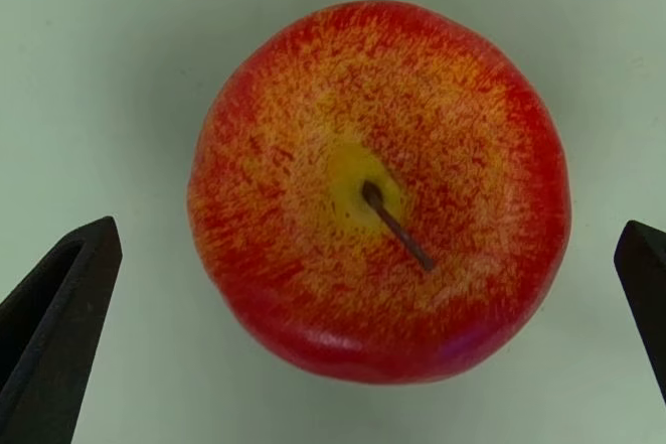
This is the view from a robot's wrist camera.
[request] How wide should I open the fingers to get around the apple? [meters] Just the number.
[reply] 0.069
